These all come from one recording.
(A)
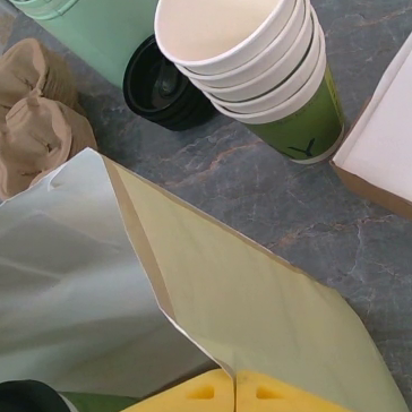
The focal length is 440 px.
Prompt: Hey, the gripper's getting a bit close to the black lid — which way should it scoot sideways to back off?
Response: right

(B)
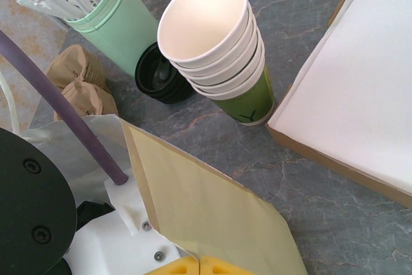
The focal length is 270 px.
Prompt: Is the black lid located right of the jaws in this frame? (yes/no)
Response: no

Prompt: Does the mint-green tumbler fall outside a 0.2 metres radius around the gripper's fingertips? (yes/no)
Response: yes

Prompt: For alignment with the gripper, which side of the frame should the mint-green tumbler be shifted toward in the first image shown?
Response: right

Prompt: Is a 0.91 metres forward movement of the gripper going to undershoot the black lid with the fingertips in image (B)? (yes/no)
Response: no

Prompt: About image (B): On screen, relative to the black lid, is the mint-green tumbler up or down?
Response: up

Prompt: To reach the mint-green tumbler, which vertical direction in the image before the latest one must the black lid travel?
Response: up

